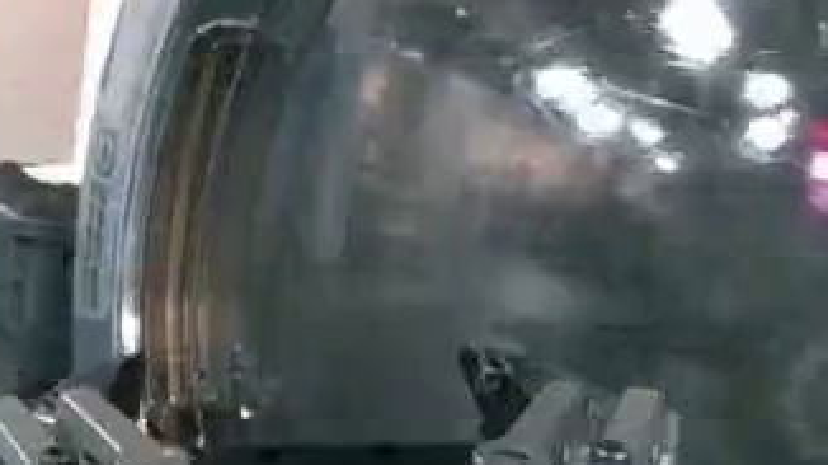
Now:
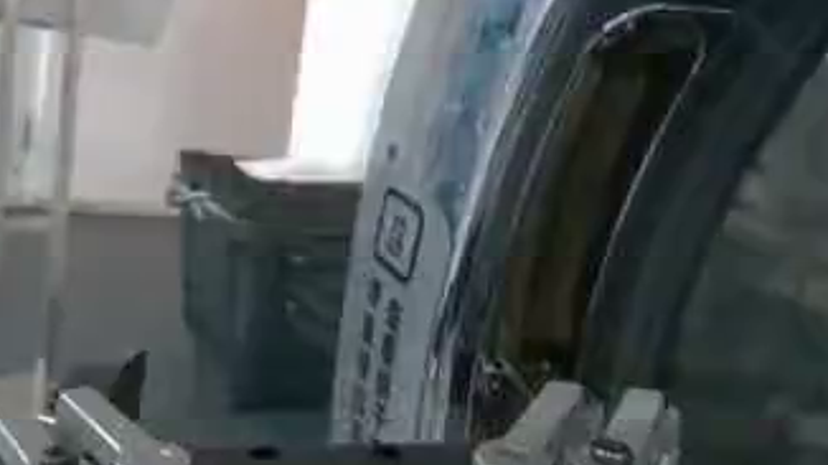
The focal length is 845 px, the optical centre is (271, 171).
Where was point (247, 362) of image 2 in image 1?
[38, 352]
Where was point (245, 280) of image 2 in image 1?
[33, 275]
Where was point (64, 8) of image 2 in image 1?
out of view
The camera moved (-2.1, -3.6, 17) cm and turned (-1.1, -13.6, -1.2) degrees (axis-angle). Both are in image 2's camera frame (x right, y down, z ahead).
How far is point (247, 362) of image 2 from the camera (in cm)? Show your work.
Match in image 1: (38, 352)
Lens distortion: small
Corrected for the turn = (38, 352) rotated by (1.1, 13.6, 1.2) degrees = (241, 326)
Disparity in y = 326 - 362 = -36 px
Pixels from centre = 326 - 171 = 155 px
Depth = (focal length * move down - pixels from centre * move ahead) / disparity = (845 * (-3.6) - 155 * 17) / (-36) = (-3042 - 2635) / (-36) = -5677 / (-36) = 157.7 cm
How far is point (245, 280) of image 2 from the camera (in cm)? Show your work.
Match in image 1: (33, 275)
Lens distortion: small
Corrected for the turn = (33, 275) rotated by (1.1, 13.6, 1.2) degrees = (238, 252)
Disparity in y = 252 - 280 = -28 px
Pixels from centre = 252 - 171 = 81 px
Depth = (focal length * move down - pixels from centre * move ahead) / disparity = (845 * (-3.6) - 81 * 17) / (-28) = (-3042 - 1377) / (-28) = -4419 / (-28) = 157.8 cm
